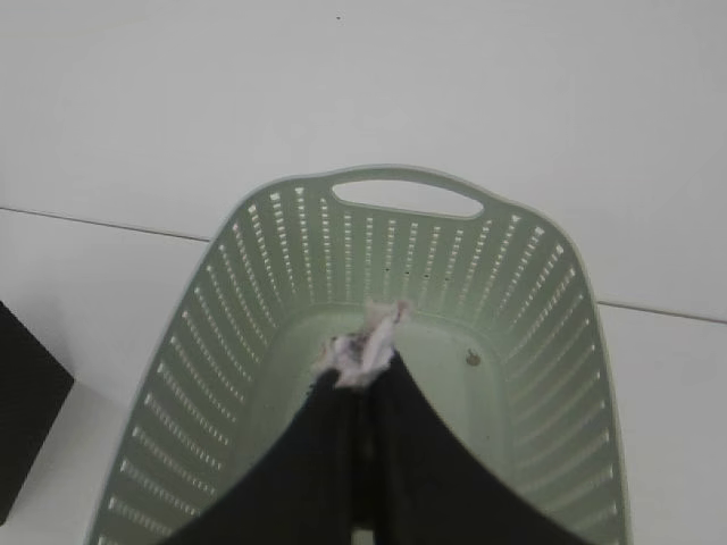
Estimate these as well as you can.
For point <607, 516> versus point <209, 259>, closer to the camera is point <607, 516>.
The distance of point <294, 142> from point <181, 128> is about 82mm.
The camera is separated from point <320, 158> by 384mm.
